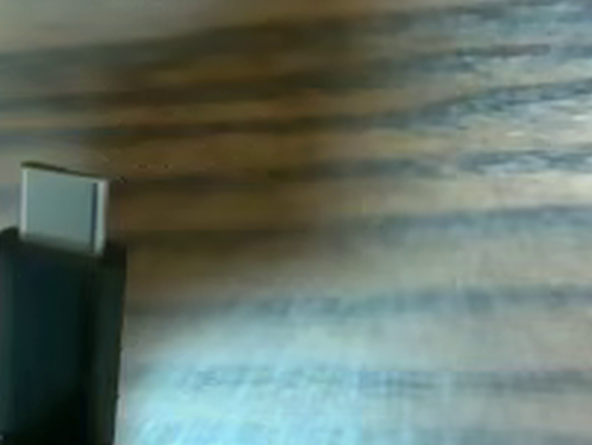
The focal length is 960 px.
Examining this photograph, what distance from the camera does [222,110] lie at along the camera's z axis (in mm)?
102

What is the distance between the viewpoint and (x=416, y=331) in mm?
112

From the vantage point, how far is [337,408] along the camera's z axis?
0.12 m

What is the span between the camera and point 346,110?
0.335ft

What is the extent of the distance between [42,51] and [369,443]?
5.8 centimetres

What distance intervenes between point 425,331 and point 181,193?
31 mm

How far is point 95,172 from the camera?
0.10 metres

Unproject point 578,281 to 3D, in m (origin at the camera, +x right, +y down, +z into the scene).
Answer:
(0.028, 0.006, 0.110)

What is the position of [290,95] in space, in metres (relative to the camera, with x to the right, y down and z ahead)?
(-0.001, -0.013, 0.101)

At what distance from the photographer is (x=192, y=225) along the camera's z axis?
0.11m

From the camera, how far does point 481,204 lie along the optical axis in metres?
0.11

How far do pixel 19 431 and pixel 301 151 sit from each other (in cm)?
4.1

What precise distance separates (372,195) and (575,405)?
33mm

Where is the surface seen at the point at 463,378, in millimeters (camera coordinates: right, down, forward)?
(18, 17, 114)

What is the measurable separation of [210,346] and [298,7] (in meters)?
0.04

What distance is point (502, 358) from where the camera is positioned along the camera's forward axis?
4.45 inches

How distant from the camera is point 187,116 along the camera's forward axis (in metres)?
0.10
